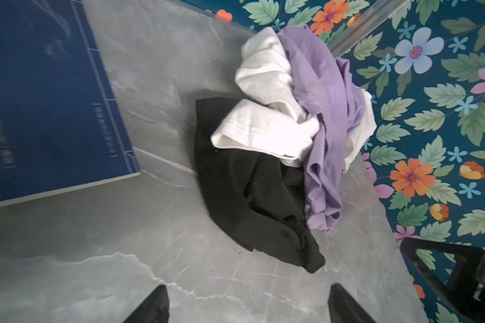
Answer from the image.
fingertips to the white garment located at 265,131, full move in tool frame pls
The move is 16 mm right, 30 mm up and 145 mm forward.

Tell me whether the jaws would still fall short of the cloth located at 255,194 once pushed 90 mm along their axis. Return a boolean.
True

Sideways, where's the cloth located at 255,194 compared to the fingertips?
7 mm right or so.

